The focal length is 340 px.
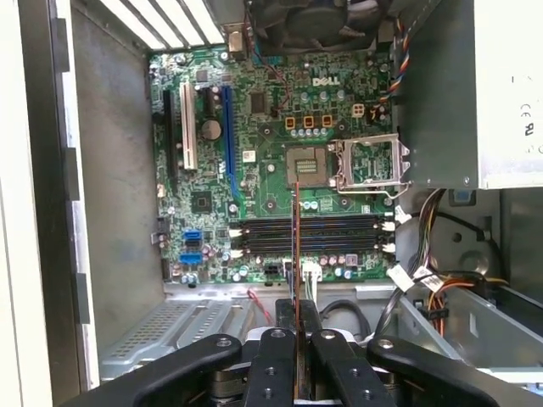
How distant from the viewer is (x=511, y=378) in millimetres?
191

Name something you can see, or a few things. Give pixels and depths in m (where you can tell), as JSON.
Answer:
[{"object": "processor socket", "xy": [307, 166], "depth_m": 0.338}, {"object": "ram", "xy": [296, 246]}]

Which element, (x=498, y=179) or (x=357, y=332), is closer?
(x=498, y=179)

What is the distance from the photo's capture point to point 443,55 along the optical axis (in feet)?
0.750

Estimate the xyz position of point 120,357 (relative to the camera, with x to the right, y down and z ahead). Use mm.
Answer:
(-111, 111, 245)

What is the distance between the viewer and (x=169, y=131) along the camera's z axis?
13.41 inches

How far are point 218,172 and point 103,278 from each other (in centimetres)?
14.8

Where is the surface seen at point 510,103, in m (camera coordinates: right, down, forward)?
(0.135, -0.058, 0.187)

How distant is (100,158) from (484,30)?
27.4 cm

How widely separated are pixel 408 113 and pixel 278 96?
12.5 centimetres

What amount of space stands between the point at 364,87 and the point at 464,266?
0.209 m

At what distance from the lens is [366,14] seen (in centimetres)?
22.7

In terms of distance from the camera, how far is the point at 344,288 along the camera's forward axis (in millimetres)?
355

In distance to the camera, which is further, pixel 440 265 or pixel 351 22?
pixel 440 265

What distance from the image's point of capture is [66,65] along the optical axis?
0.198 metres

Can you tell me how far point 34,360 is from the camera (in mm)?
382

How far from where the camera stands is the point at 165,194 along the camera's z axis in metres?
0.352

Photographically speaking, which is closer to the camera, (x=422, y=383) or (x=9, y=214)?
(x=422, y=383)
